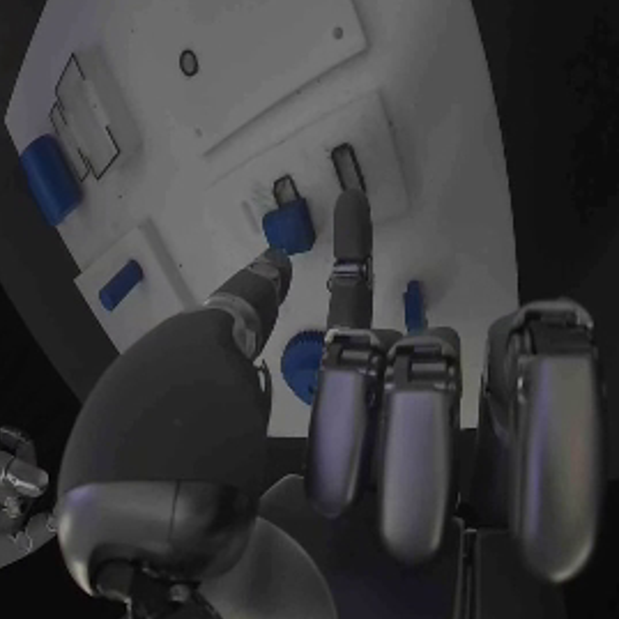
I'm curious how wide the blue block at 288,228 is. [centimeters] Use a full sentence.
Side to side, the width of the blue block at 288,228 is about 2.6 centimeters.
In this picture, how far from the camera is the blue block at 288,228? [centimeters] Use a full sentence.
In camera coordinates, the blue block at 288,228 has a depth of 16.2 centimeters.
